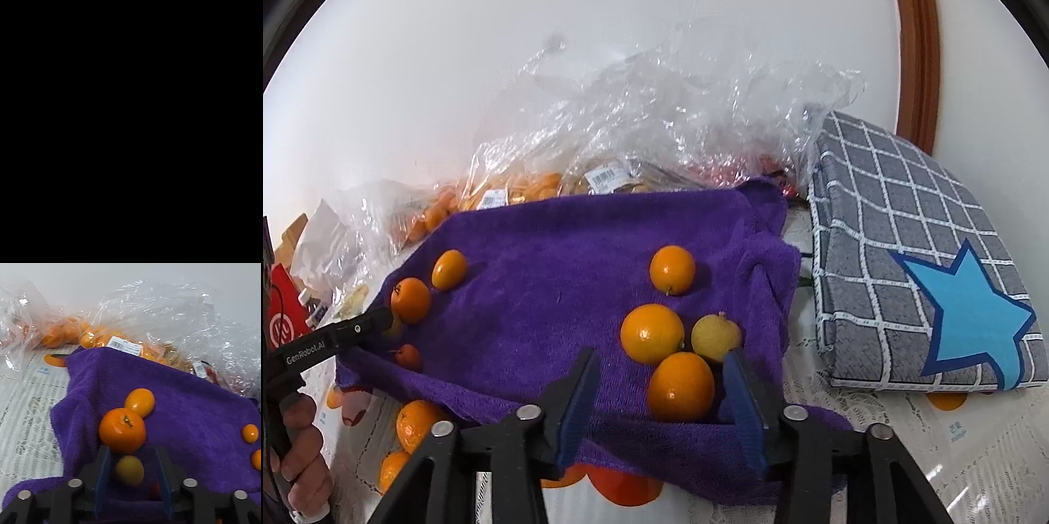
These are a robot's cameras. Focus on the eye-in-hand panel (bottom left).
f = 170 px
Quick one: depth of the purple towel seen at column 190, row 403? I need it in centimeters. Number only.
27.0
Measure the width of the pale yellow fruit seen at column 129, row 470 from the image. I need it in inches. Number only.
0.9
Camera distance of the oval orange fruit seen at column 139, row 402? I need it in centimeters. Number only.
18.6
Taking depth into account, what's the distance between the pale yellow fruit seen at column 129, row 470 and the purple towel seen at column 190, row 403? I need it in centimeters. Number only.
18.1
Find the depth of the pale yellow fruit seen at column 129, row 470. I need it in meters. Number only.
0.129
